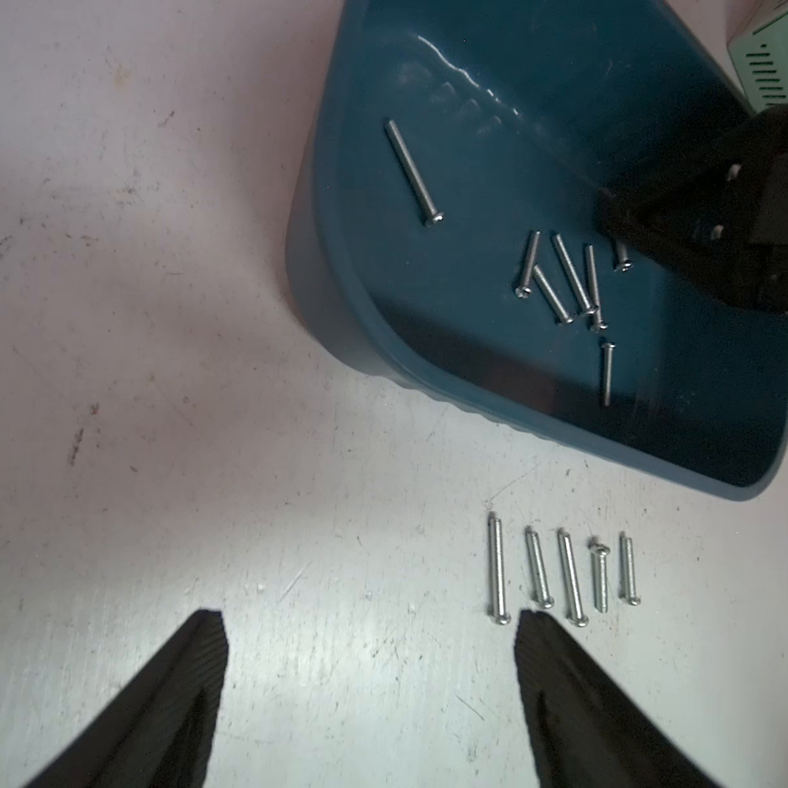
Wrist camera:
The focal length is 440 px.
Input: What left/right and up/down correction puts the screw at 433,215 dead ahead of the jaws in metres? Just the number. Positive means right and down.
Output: [+0.029, -0.065]
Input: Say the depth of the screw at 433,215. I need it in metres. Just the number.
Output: 0.188
